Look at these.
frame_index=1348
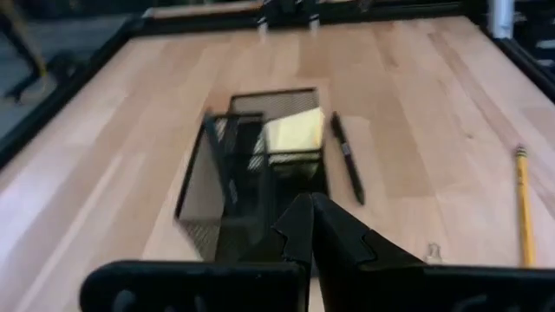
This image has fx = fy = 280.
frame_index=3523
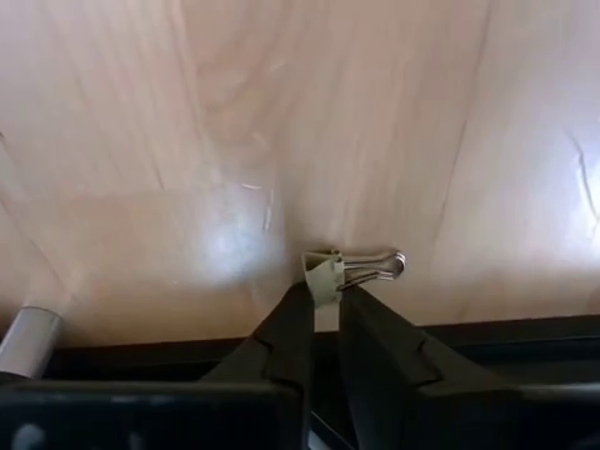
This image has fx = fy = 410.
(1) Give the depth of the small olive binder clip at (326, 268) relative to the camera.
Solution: Roughly 9.7 cm.
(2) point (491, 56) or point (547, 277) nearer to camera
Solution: Point (491, 56).
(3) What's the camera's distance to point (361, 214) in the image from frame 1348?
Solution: Roughly 27.1 cm.
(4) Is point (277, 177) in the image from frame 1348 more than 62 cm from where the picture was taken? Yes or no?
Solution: No.
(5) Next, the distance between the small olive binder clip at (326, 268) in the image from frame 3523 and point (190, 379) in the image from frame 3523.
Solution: Roughly 5.4 cm.
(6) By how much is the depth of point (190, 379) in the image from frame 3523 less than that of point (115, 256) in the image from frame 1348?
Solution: 14.8 cm.
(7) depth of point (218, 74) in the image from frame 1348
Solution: Roughly 48.5 cm.
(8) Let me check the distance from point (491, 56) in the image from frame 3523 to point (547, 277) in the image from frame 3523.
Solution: Roughly 6.7 cm.
